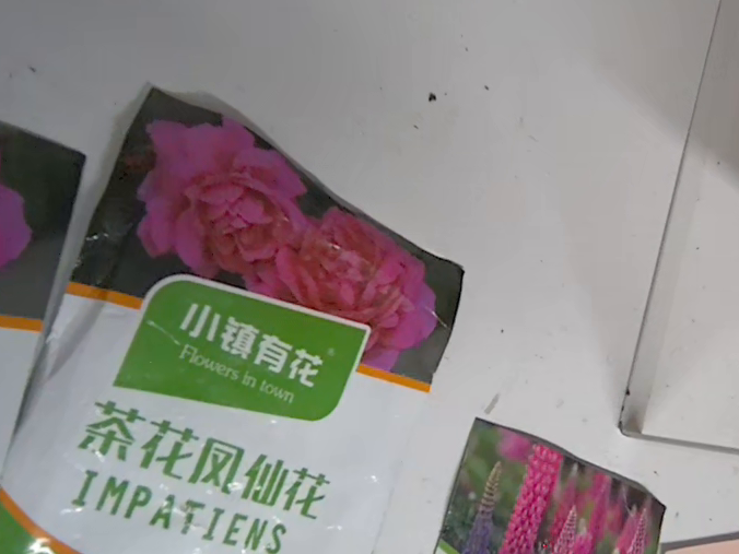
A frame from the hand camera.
Query: depth from camera for the spot at pixel [32, 380]
Measure in m. No need to be exact. Number only.
Result: 0.20
Query: Estimate how far from the lens the spot at pixel [34, 456] is. Measure in m. No need to be exact. Number only.
Result: 0.20
Query: Quick sanity check: the spot at pixel [18, 494] more than 0.29 m out from the camera? Yes or no?
Result: no
Query: What distance is the spot at pixel [685, 436] from the camera at in m? No need to be exact. Number only.
Result: 0.29
Query: distance from camera to the spot at pixel [118, 266] in m? No need to be exact. Number only.
Result: 0.21
Query: the spot at pixel [86, 103] further than 0.35 m from cam
Yes or no?
Result: no
Query: Give the depth of the spot at pixel [414, 474] relative to the camera. Measure in m. No need to be exact. Number only.
Result: 0.24
Query: Estimate the true distance between the spot at pixel [118, 266] and the spot at pixel [34, 456]. Measure in m. No need to be exact. Number only.
Result: 0.05
